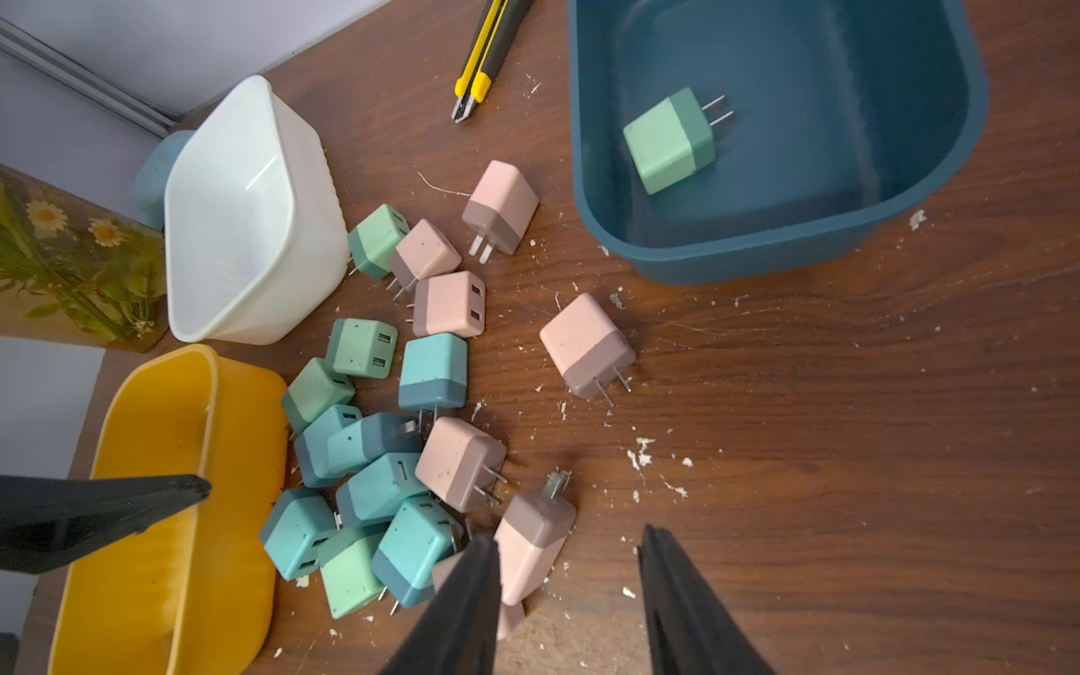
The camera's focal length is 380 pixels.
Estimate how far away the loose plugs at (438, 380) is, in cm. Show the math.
Real size ≈ 4.8 cm
Opposite edges: (400, 378), (466, 382)
Apparent size = sqrt((466 - 400)^2 + (382 - 378)^2) = 66 px
Distance from the camera = focal length * real size / apparent size = 380 * 4.8 / 66 = 27.6 cm
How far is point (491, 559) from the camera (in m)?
0.091
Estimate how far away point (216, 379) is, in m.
0.292
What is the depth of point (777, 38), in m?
0.250
